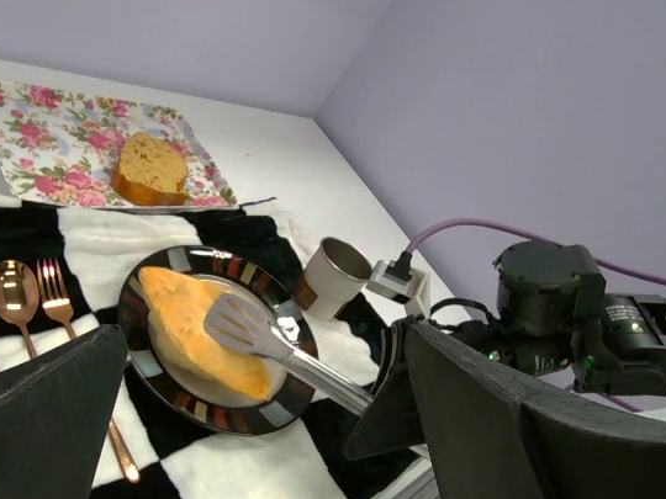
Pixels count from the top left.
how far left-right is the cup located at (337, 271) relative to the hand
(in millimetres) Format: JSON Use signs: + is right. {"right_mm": 70}
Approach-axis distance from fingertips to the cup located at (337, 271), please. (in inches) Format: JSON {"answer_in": 11.0}
